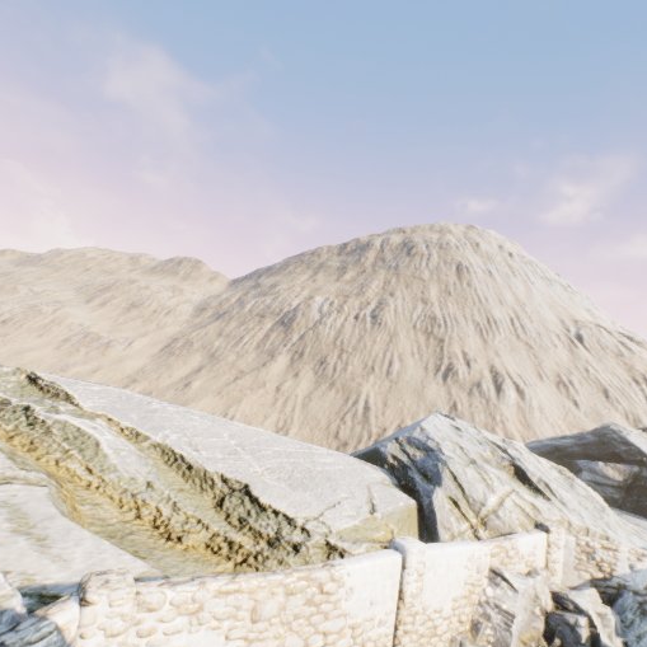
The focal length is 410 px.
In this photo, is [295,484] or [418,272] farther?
[418,272]

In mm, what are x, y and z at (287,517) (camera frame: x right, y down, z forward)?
(-947, 5327, 10879)

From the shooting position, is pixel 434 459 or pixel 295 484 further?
pixel 434 459

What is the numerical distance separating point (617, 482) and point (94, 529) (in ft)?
87.9

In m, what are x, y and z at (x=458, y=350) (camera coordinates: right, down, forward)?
(17.80, 3.62, 52.35)

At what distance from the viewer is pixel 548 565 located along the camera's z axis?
12.2m

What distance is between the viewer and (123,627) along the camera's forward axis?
5.98 meters

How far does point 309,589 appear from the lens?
7.79m

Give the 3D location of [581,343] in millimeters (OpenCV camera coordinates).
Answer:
(37983, 3081, 57555)

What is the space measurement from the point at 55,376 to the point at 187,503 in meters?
6.39

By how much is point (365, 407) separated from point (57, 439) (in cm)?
3461

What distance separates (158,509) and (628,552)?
14.3 metres

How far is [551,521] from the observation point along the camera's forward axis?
42.6 ft

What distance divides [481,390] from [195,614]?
43082 millimetres

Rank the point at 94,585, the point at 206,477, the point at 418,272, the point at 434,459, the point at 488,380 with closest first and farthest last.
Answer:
the point at 94,585 → the point at 206,477 → the point at 434,459 → the point at 488,380 → the point at 418,272

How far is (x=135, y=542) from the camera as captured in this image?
9620 millimetres

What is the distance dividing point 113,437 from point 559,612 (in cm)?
1382

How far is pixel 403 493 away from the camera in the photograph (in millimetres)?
14236

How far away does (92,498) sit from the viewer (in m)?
10.2

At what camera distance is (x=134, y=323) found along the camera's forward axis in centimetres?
7233

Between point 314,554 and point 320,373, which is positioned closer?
point 314,554

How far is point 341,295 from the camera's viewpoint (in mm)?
68802

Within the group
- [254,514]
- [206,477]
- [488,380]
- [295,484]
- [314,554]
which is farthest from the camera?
[488,380]
